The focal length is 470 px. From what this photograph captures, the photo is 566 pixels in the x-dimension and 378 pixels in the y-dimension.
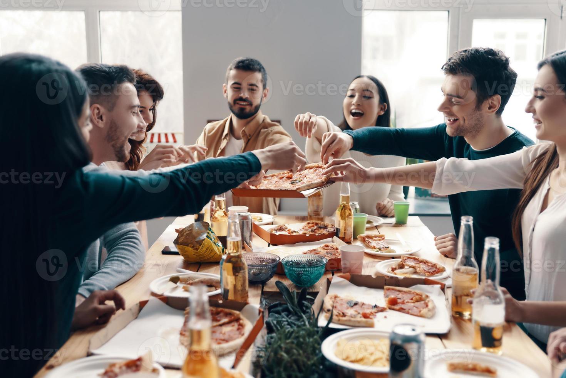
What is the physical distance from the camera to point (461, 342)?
1246mm

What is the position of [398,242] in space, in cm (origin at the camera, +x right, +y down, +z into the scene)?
(57, 26, 231)

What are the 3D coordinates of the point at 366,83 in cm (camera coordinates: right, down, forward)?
(64, -81, 359)

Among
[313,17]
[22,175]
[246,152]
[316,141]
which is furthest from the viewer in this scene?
[313,17]

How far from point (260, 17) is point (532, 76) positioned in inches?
103

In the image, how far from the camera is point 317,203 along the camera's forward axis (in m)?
2.79

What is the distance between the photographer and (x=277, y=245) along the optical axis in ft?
7.37

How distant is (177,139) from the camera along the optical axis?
472 centimetres

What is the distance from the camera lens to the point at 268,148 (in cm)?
174

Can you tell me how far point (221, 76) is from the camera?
4254 millimetres

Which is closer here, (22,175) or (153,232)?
(22,175)

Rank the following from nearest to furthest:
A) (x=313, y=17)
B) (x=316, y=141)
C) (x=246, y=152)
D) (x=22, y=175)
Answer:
(x=22, y=175) → (x=246, y=152) → (x=316, y=141) → (x=313, y=17)

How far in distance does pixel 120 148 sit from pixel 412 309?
1.57 m

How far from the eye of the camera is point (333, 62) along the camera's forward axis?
4.21 m

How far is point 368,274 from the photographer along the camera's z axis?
5.96 feet

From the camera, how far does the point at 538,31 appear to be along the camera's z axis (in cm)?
445

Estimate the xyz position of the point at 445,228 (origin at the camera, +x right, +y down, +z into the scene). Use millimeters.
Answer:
(1592, 391, 4586)

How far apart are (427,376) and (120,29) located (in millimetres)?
4474

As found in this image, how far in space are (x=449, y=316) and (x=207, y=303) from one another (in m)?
0.87

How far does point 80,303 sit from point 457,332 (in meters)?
1.14

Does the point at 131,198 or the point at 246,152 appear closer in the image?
the point at 131,198

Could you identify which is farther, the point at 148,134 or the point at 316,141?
the point at 148,134

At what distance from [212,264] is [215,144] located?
2108 mm
